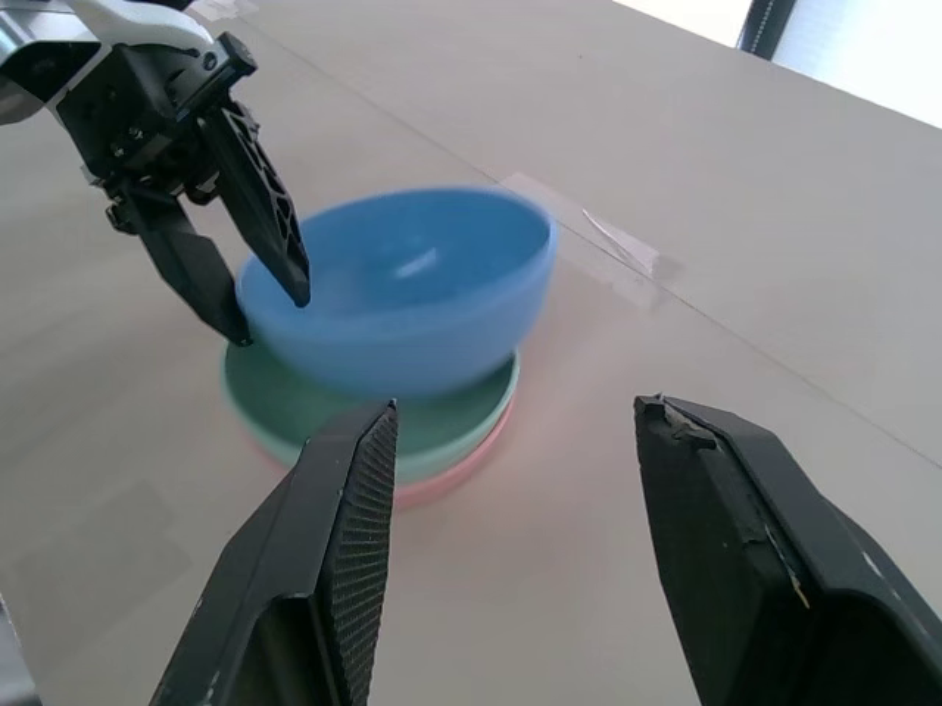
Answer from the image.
### Quick check: width of the blue bowl seen at (x=430, y=278)? (in cm)
12.6

